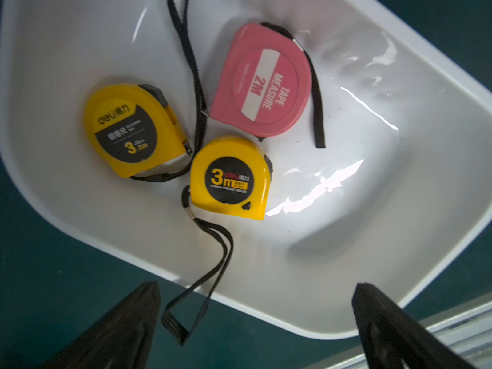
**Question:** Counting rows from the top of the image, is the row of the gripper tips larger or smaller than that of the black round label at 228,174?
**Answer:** Larger

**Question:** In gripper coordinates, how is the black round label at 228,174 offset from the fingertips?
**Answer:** Left 0.020 m, then up 0.026 m, then forward 0.066 m

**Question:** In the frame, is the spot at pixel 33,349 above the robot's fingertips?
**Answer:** No

